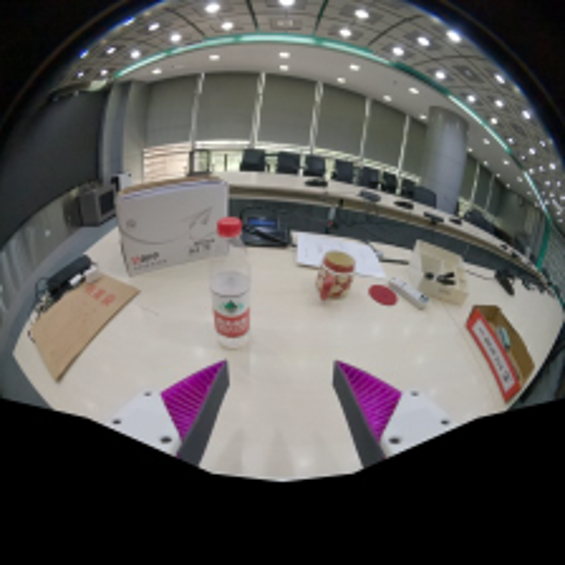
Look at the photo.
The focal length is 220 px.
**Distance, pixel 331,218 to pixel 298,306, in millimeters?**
1840 millimeters

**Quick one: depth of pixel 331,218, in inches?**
84.3 inches

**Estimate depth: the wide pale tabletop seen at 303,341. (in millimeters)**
410 millimeters

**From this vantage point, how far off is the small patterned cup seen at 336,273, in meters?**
0.496 meters

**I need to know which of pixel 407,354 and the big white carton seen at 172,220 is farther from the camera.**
the big white carton seen at 172,220

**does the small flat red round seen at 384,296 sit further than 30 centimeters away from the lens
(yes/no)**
yes

